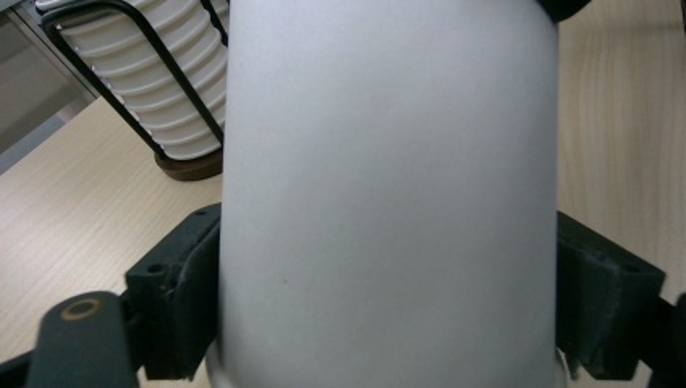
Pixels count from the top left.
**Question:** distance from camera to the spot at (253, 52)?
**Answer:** 63 mm

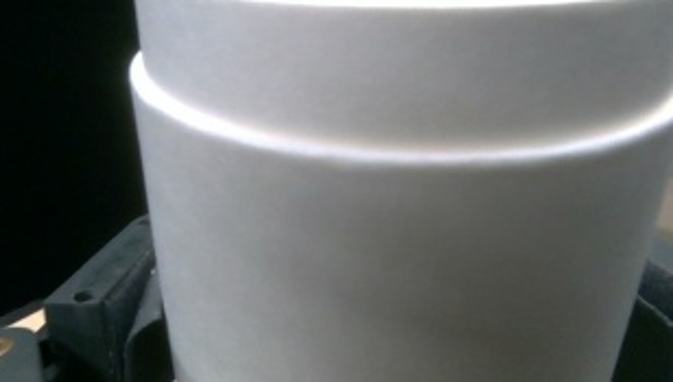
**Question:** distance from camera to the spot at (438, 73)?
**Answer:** 40 mm

